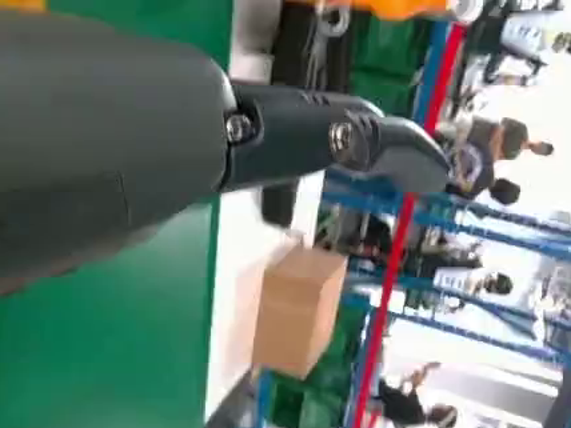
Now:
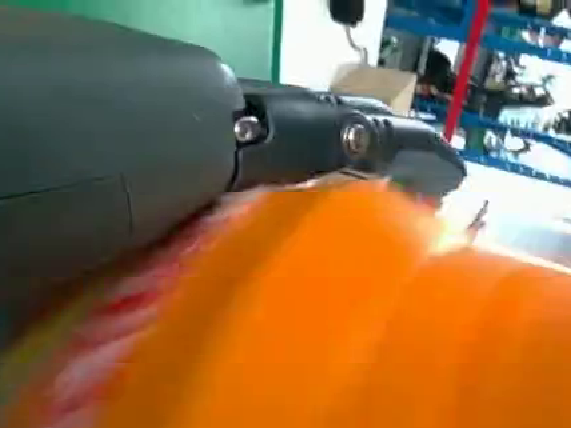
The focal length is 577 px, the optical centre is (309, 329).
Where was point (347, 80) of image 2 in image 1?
[282, 264]
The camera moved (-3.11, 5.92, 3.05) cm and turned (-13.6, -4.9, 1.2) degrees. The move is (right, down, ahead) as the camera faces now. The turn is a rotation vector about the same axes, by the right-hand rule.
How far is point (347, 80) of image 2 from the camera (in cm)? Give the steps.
Match in image 1: (282, 264)
Lens distortion: small
With the camera's turn undone = (282, 264) rotated by (13.6, 4.9, -1.2) degrees = (329, 119)
Shift in y = 119 - 80 = 39 px
Pixels from centre = 119 - 329 = -210 px
Depth = (focal length × move down - pixels from centre × move ahead) / shift = (577 × 5.92 - (-210) × 3.05) / 39 = (3415.84 - (-640.5)) / 39 = 4056.34 / 39 = 104.0 cm
